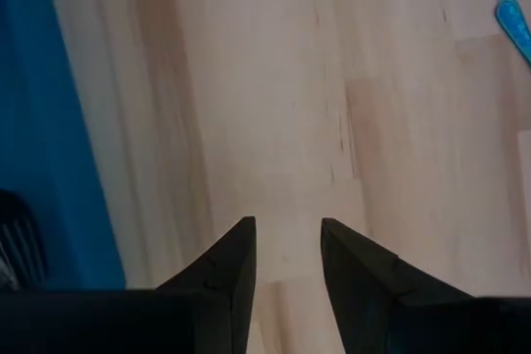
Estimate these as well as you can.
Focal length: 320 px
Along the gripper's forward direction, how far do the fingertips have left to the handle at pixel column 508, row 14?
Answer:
17.9 cm
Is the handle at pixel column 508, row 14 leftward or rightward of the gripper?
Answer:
right
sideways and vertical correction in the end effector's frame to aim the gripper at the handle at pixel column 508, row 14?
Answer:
17.7 cm to the right; 9.3 cm up
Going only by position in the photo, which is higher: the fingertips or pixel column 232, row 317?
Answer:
the fingertips
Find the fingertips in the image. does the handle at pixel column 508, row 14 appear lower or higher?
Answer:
higher
